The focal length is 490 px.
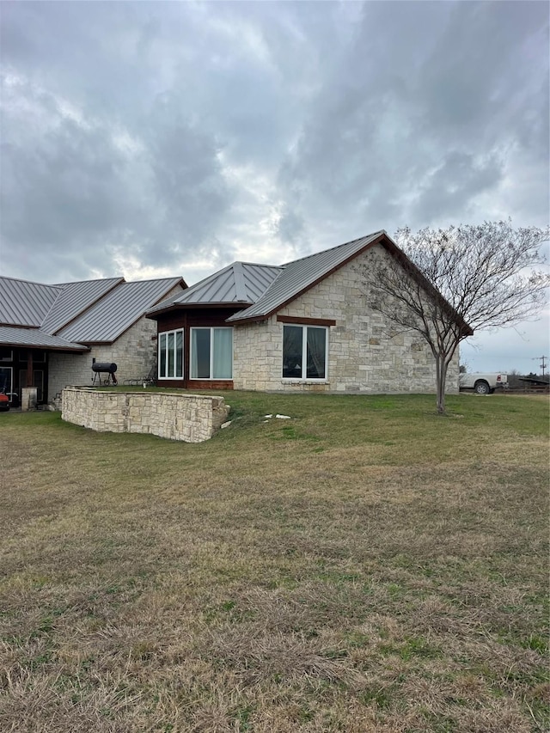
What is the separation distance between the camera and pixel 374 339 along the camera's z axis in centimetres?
1828

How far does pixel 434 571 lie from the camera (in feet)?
13.5

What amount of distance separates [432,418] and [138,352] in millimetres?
18213

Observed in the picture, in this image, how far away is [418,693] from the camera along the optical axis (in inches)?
101

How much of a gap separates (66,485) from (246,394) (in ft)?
25.7

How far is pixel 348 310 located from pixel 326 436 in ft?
28.1

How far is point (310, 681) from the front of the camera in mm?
2664

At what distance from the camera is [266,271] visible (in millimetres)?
22172

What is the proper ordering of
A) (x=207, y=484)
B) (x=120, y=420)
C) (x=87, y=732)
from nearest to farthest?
(x=87, y=732) < (x=207, y=484) < (x=120, y=420)

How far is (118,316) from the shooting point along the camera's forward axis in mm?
27562

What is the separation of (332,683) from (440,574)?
5.71ft

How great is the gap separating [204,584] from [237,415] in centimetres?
855

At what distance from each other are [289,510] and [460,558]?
6.88ft

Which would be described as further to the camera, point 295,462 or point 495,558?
point 295,462

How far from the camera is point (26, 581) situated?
4023 millimetres

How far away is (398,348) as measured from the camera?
18.8m

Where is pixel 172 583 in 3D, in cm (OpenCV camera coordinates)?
(-82, 173, 389)

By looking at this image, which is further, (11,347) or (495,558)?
(11,347)

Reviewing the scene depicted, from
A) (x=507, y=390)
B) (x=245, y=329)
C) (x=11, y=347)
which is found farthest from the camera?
(x=507, y=390)

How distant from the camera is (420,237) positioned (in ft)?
43.4

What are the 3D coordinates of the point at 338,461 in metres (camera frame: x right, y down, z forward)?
(1.05, 1.59, 8.12)

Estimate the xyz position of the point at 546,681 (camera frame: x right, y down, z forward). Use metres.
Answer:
(1.53, 1.77, 2.75)

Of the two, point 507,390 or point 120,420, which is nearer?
point 120,420
